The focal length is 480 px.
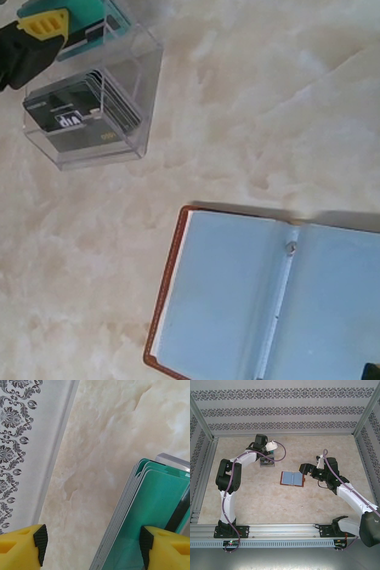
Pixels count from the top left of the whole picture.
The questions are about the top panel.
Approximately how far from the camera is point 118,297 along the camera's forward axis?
0.332m

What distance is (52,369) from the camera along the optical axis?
0.353 meters

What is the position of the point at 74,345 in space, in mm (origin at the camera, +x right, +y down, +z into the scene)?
(-86, 117, 346)

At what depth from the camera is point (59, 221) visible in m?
0.403

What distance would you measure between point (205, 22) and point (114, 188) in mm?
141

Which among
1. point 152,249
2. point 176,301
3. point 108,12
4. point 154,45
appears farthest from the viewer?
point 154,45

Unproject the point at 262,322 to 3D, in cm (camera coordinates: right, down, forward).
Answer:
(3.6, 6.7, 24.6)

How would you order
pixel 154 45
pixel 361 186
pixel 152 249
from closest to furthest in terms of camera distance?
pixel 361 186 < pixel 152 249 < pixel 154 45

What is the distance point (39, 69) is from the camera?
345mm

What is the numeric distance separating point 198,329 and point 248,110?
139 millimetres

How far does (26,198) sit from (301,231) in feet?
0.954

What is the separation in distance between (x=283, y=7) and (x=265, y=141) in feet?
0.297

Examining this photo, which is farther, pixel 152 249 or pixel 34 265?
pixel 34 265

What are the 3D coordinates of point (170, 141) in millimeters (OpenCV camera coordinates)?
(-15, -35, 346)

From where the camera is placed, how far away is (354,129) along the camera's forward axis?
0.863ft

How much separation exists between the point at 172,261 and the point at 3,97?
35.4 centimetres

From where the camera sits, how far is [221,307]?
265 millimetres

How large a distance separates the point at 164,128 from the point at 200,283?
0.127m

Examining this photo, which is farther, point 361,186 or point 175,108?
point 175,108

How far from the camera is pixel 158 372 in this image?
293mm

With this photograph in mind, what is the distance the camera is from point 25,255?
0.422m

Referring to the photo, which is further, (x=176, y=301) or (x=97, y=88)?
(x=97, y=88)

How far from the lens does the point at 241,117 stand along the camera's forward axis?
31.3cm
